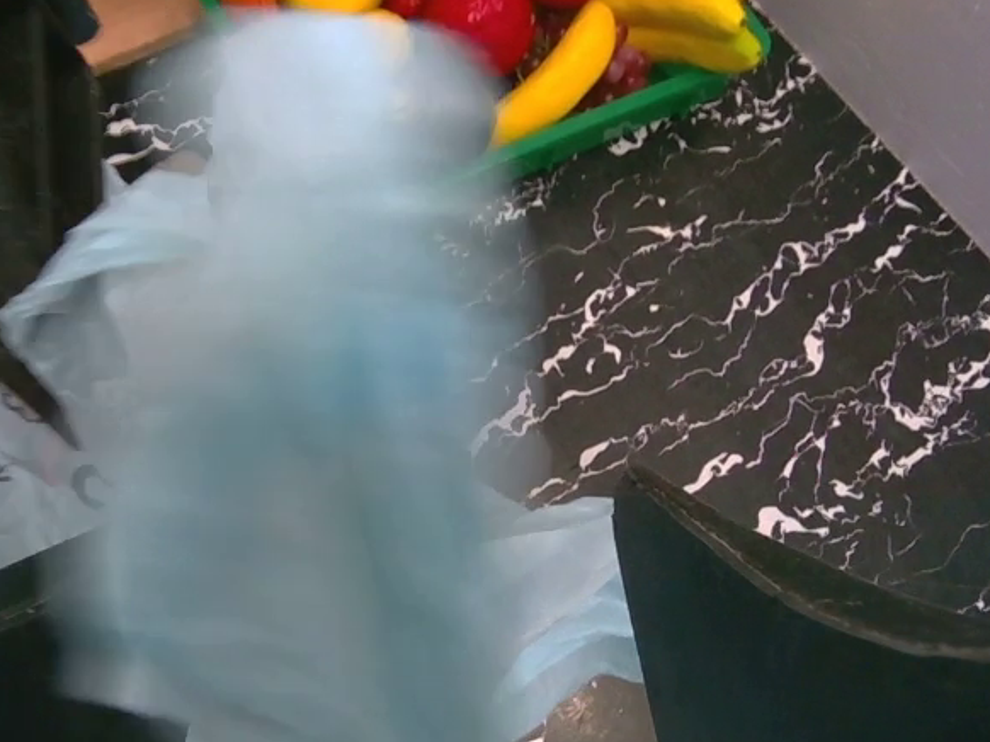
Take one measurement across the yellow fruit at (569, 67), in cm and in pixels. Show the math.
Real size ≈ 11.8 cm
Edge pixels: (500, 145), (614, 17)
Size in pixels = √((614 - 500)² + (145 - 17)²) = 171 px
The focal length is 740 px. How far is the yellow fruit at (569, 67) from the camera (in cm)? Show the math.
Distance = focal length · real size / size in pixels = 740 · 11.8 / 171 = 51.1 cm
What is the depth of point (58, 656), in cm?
7.9
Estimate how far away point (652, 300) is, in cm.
54.6
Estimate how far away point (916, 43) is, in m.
0.537
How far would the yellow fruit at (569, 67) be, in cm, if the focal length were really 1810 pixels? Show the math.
Distance = focal length · real size / size in pixels = 1810 · 11.8 / 171 = 124.9 cm
